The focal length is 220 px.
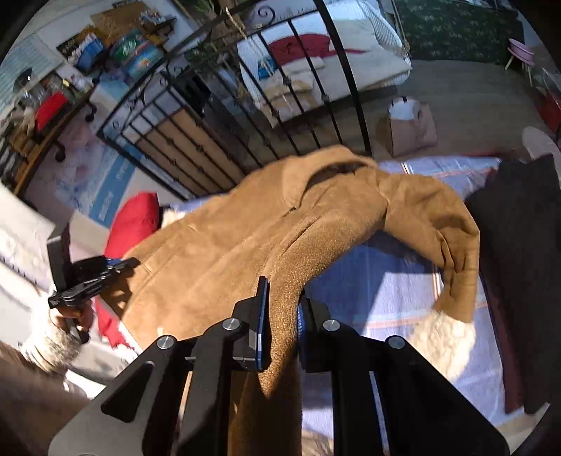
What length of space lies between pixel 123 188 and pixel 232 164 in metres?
0.730

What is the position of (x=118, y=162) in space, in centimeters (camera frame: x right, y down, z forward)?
(-102.9, -43.4, 106.6)

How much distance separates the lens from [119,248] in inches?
25.28

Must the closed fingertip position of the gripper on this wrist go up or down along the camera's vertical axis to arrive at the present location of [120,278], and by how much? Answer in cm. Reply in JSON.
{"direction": "down", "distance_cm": 4.0}

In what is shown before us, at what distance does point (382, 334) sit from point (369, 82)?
4.360 ft

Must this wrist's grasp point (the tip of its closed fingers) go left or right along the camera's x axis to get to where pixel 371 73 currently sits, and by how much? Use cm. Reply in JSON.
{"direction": "right", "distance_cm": 55.7}

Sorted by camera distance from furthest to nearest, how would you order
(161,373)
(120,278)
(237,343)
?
1. (120,278)
2. (237,343)
3. (161,373)

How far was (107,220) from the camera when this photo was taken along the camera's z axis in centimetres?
99.6

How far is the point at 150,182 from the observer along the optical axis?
1.280 metres

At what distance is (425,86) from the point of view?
117.2cm

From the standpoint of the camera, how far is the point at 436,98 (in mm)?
1085

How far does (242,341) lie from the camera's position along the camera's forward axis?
0.072 meters

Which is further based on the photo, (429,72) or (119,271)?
(429,72)

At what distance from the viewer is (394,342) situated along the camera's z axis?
6.3cm

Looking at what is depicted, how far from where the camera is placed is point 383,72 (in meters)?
0.949

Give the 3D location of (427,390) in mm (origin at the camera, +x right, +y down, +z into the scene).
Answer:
(46, 49, 41)

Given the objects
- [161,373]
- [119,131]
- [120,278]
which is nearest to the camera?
[161,373]

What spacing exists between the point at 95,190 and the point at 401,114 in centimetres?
172.4

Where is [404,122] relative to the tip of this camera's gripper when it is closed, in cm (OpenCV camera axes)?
(60.3, -56.1, 70.5)

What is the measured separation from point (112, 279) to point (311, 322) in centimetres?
32.9

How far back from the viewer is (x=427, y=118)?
775 millimetres

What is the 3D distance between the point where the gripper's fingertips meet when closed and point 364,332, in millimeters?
265

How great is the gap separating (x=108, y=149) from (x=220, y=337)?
151.3cm

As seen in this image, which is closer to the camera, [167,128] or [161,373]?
[161,373]

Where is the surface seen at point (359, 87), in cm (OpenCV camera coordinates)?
(48.8, -87.4, 105.7)

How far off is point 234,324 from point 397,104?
1258 millimetres

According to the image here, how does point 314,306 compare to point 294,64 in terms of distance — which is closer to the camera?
point 314,306
